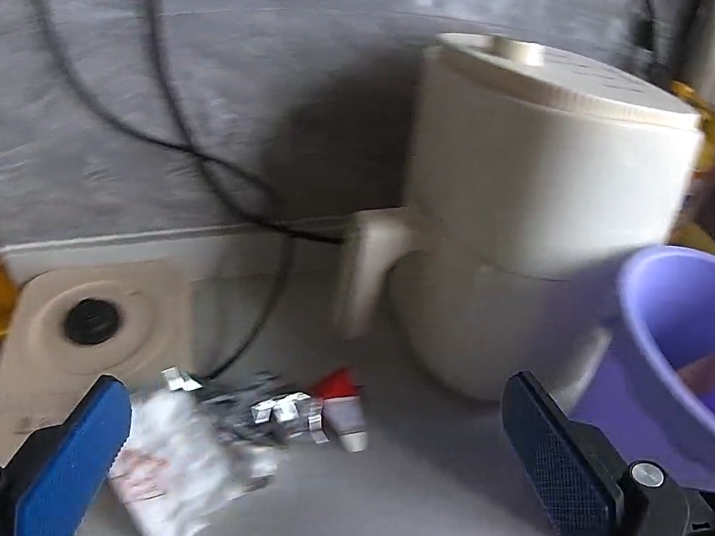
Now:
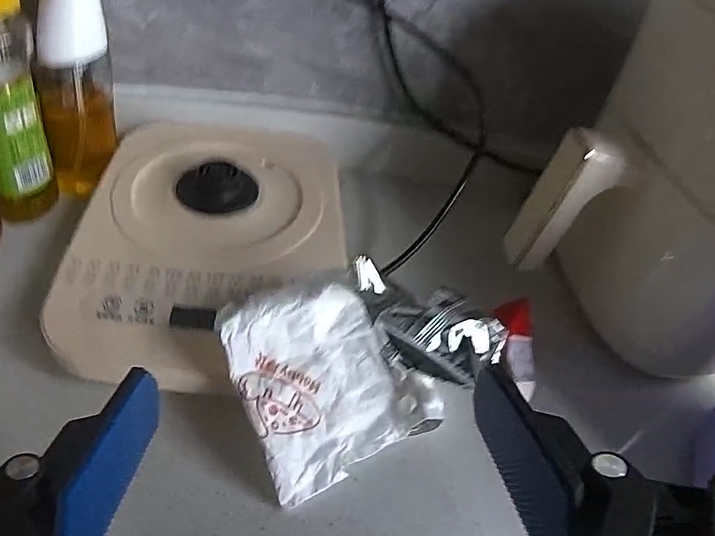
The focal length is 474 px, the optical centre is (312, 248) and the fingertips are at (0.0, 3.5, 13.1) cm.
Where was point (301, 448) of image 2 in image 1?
[159, 509]
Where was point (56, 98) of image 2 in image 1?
out of view
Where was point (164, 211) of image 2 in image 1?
[54, 348]
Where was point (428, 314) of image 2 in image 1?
[240, 398]
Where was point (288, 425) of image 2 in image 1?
[146, 493]
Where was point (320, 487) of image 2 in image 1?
[184, 535]
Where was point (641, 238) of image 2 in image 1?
[441, 292]
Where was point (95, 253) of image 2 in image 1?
[9, 388]
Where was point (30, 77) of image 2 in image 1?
out of view
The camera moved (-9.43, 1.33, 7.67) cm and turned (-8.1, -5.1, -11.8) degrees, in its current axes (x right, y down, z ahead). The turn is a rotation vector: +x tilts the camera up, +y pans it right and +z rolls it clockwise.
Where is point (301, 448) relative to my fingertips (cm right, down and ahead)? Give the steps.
In image 1: (159, 509)
Lens distortion: too large to triangulate
Depth by eye ≈ 20.4 cm
Right of the camera ≈ -0.5 cm
Down from the camera ≈ 9.2 cm
Offset = (right, down, depth) - fingertips = (-0.5, 9.2, 20.4) - (0.0, 3.5, 13.1) = (-0.5, 5.7, 7.3) cm
Is that point where the fingertips would close? no
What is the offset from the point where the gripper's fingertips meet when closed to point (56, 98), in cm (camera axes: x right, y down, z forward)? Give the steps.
In image 1: out of view, so can't triangulate
Depth by eye ≈ 27.9 cm
Right of the camera ≈ -17.6 cm
Down from the camera ≈ -10.3 cm
Offset = (right, down, depth) - fingertips = (-17.6, -10.3, 27.9) - (0.0, 3.5, 13.1) = (-17.6, -13.8, 14.8) cm
Is that point where the fingertips would close? no
